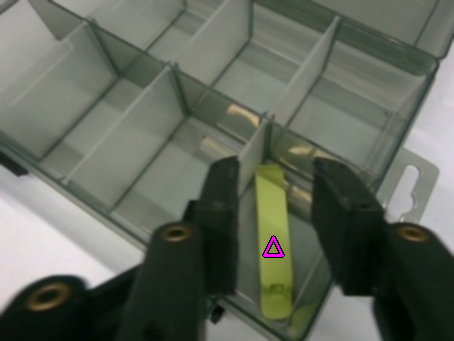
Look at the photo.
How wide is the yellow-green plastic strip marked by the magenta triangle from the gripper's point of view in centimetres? 1.4 centimetres.
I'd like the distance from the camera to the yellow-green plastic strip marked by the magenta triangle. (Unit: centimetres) 13.6 centimetres.
